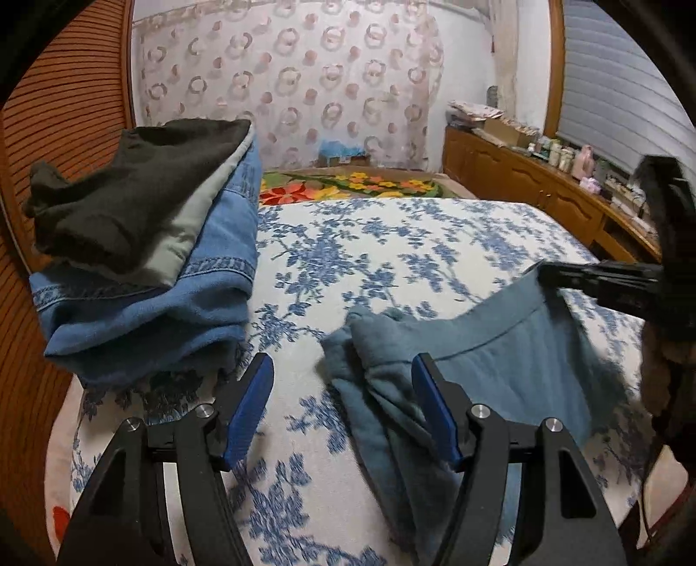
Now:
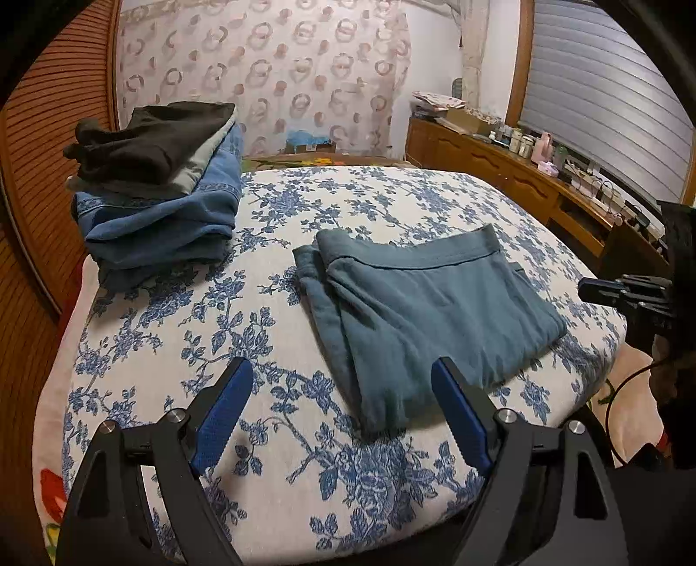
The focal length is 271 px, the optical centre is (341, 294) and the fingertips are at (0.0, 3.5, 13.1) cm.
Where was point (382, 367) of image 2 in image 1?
out of view
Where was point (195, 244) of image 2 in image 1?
[192, 357]
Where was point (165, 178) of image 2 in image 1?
[131, 263]
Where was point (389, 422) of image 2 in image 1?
out of view
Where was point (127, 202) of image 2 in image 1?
[91, 290]
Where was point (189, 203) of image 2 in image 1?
[169, 309]
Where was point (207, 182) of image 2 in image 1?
[203, 255]
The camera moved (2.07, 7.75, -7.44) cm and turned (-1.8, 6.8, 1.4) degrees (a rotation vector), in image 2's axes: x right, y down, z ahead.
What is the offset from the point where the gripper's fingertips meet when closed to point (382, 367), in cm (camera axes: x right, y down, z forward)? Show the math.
Same point in image 1: out of view, so can't triangulate
Depth by eye ≈ 14.5 cm
Right of the camera ≈ 2.3 cm
Down from the camera ≈ 4.1 cm
Offset = (right, down, depth) − fingertips = (2.3, 4.1, 14.5) − (0.0, 3.5, 13.1) = (2.3, 0.6, 1.4) cm
Between the fingers? maybe
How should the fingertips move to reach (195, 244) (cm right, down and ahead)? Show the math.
Same point in image 1: (192, 357)
Lens distortion: too large to triangulate
Depth by eye ≈ 20.7 cm
Right of the camera ≈ -12.6 cm
Down from the camera ≈ -4.3 cm
Offset = (right, down, depth) − fingertips = (-12.6, -4.3, 20.7) − (0.0, 3.5, 13.1) = (-12.6, -7.8, 7.6) cm
Between the fingers? no
